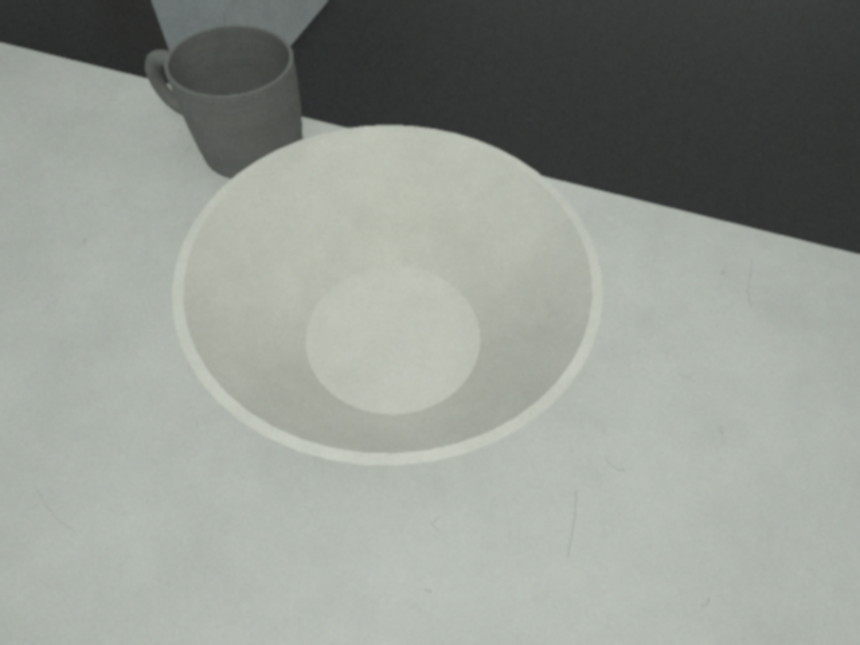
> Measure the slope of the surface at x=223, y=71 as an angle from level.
88 degrees
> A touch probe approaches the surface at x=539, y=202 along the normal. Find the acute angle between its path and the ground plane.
34 degrees
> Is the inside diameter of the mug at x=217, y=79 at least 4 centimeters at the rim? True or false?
true
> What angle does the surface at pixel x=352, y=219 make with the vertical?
35 degrees
